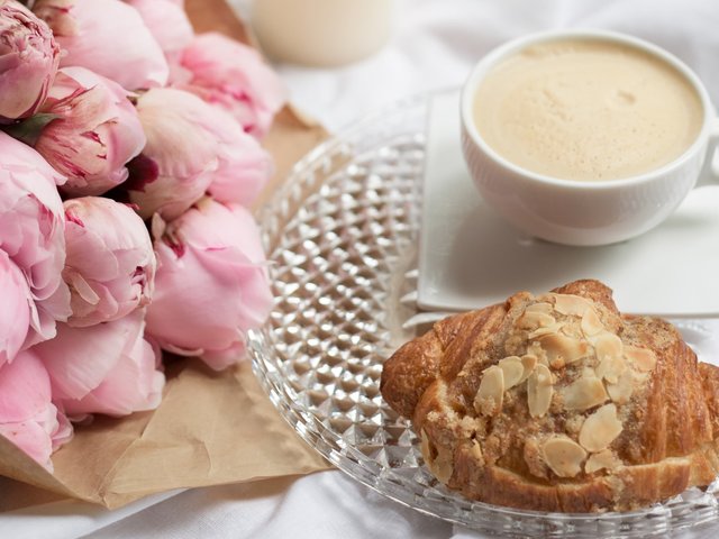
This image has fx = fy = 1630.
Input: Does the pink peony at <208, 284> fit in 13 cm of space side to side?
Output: Yes.
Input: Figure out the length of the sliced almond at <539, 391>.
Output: 1.7 cm.
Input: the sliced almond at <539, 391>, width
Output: 0.8 cm.
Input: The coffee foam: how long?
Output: 8.7 cm.
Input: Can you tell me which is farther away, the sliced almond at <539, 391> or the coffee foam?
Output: The coffee foam.
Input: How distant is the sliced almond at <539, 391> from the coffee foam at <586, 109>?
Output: 13.8 cm.
